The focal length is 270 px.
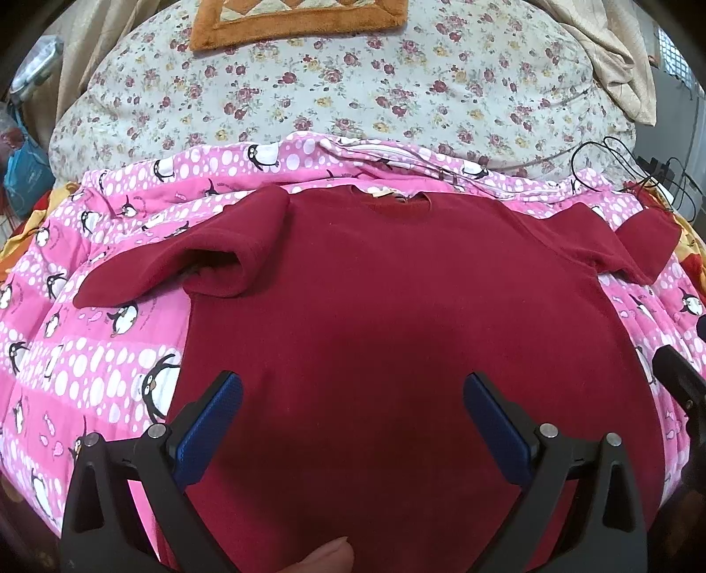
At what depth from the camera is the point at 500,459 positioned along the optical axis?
0.238 feet

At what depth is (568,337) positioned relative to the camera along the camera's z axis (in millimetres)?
158

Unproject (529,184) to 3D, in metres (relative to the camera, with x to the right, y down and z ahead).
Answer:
(0.309, -0.195, 0.372)

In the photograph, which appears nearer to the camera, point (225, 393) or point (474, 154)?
point (225, 393)

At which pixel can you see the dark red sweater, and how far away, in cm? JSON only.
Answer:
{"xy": [397, 318], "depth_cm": 17.8}

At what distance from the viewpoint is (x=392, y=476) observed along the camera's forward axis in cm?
11.0

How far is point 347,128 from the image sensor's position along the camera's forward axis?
350 millimetres

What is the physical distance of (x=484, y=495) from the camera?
9.8 cm

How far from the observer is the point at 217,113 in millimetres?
348

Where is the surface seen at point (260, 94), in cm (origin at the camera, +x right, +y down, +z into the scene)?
(-15.4, -33.6, 34.0)

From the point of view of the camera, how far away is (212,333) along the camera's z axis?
6.46 inches

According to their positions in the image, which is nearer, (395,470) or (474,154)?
(395,470)

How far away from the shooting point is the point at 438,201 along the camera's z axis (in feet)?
1.04

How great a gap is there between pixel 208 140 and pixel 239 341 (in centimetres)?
38.7

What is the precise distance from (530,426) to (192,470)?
110 mm

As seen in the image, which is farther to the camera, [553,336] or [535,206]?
[535,206]

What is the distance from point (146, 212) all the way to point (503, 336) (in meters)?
0.54

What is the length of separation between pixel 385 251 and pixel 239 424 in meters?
0.18
